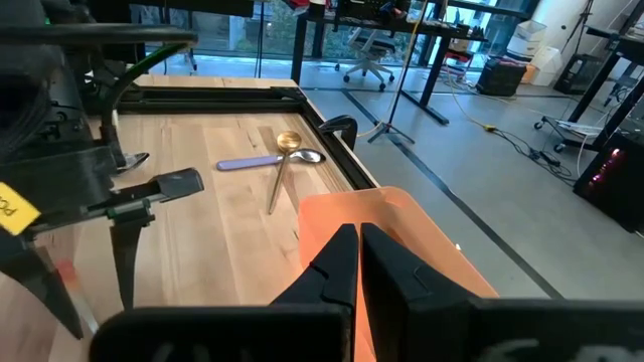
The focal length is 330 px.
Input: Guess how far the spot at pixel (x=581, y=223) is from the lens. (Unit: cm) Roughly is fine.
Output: I'd say 210 centimetres.
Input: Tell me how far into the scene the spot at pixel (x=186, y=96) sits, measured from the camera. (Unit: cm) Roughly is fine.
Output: It's roughly 59 centimetres from the lens.
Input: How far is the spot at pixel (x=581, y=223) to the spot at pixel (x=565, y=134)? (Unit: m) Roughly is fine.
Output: 1.32 metres
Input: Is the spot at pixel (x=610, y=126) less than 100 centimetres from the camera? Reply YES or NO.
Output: NO
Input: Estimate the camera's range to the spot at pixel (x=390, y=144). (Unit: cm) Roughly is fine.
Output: It's roughly 255 centimetres from the lens.
